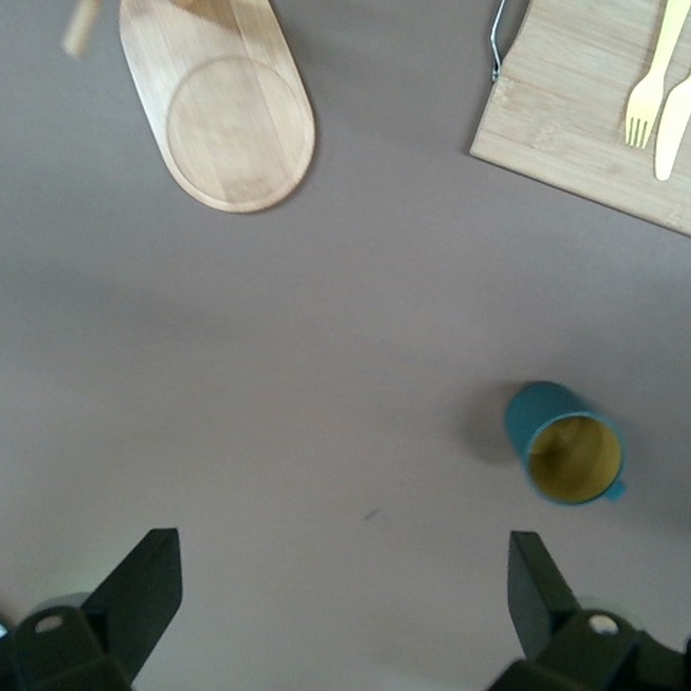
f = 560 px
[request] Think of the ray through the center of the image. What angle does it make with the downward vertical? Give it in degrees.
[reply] about 14°
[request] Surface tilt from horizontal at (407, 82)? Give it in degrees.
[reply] about 0°
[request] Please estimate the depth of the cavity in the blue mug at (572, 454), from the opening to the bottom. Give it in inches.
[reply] about 3.4 inches
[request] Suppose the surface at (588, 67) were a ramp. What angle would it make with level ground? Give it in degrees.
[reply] about 0°
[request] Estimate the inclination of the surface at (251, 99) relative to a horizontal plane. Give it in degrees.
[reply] about 0°
